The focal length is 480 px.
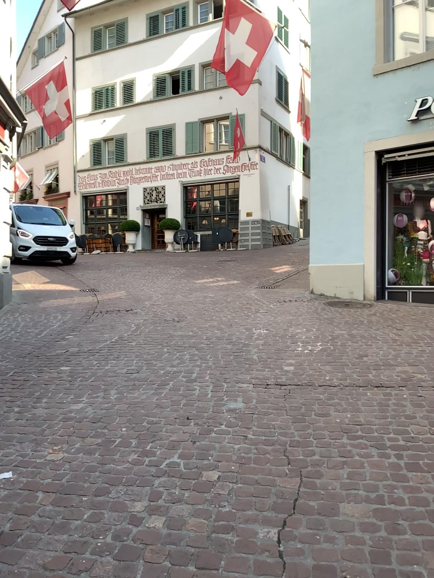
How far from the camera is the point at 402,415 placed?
10.2ft

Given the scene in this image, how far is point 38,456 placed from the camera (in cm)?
281

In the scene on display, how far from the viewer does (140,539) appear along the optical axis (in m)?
2.05

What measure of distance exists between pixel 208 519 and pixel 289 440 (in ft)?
2.82

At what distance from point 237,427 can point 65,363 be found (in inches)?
89.4

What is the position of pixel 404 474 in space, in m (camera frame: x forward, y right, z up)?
(2.44, 0.95, -0.95)

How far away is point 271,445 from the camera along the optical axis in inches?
111

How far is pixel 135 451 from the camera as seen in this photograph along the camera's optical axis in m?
2.81

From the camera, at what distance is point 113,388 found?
3.92 meters

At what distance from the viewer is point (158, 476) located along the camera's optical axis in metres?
2.53

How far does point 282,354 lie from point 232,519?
2587 millimetres

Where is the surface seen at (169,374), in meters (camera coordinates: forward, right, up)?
(4.22, -0.42, -0.77)

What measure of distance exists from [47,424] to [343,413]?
6.52 ft

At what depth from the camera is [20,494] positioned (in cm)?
244

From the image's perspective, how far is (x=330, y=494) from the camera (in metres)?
2.31

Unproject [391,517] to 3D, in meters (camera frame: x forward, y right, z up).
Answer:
(2.12, 0.76, -1.01)
